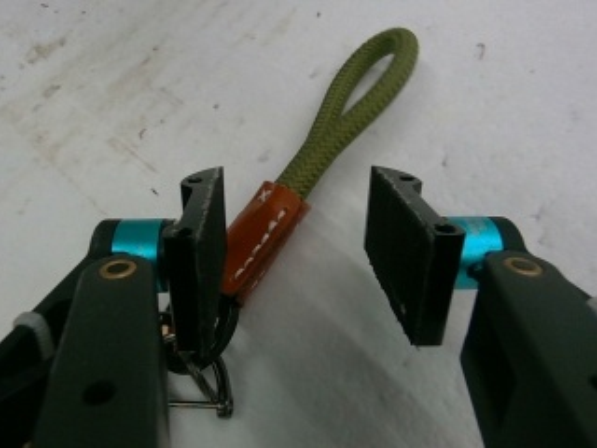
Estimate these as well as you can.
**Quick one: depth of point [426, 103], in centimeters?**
I'd say 13.4 centimeters.

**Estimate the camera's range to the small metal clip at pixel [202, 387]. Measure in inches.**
Looks like 4.2 inches.

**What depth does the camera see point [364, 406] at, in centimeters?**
Estimated at 10.0 centimeters.

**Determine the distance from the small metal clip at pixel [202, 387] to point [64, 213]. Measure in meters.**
Roughly 0.083 meters in a straight line.

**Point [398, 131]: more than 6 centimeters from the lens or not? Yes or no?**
Yes.

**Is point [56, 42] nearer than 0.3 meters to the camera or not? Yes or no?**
Yes.

